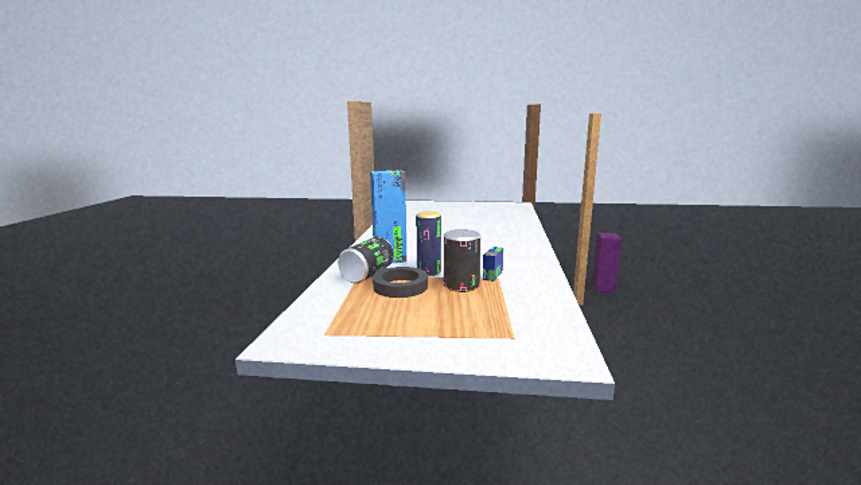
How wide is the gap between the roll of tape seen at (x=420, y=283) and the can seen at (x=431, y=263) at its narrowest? ~2.0 centimeters
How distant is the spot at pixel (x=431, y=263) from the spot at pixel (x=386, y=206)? ~16.8 centimeters
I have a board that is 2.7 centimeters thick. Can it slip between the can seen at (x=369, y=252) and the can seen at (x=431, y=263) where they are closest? yes
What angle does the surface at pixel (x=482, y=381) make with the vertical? ~1°
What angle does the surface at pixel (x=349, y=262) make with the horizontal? ~90°
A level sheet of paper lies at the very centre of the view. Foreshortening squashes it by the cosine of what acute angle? ~74°
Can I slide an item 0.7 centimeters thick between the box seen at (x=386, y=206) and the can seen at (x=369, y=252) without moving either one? yes
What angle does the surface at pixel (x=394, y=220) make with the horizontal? ~90°
